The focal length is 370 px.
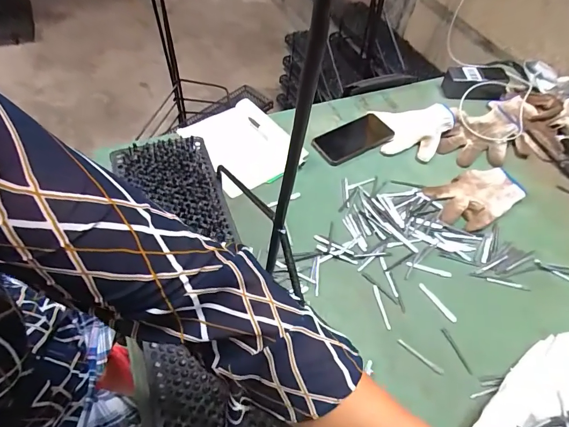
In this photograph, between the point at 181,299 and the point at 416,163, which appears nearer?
the point at 181,299

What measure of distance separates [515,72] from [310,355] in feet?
3.233

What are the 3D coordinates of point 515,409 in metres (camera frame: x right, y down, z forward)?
(0.269, 0.228, 0.432)

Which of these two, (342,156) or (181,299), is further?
(342,156)

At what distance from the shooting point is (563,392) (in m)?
0.449

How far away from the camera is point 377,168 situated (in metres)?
0.706

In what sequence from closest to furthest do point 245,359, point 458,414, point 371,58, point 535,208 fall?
point 245,359
point 458,414
point 535,208
point 371,58

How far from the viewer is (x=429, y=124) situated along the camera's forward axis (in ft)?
2.504

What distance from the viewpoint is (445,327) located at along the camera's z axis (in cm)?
52.9

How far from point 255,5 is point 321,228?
233.0cm

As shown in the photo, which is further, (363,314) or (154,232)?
(363,314)

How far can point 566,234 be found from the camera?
642 mm

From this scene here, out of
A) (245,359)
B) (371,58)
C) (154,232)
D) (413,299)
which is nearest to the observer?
(154,232)

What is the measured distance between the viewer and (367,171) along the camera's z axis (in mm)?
697

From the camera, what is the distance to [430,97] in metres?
0.886

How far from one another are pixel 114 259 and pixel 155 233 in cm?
3.0

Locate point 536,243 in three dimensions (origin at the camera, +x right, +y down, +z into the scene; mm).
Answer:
(427, 51, 627)

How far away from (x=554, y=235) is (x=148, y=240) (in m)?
0.689

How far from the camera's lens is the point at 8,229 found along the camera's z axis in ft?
0.568

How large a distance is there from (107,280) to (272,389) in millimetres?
141

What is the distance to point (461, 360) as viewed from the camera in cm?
50.5

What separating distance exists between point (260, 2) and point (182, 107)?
1478 millimetres

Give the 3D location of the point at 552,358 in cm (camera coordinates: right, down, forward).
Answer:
(35.1, 19.0, 48.5)
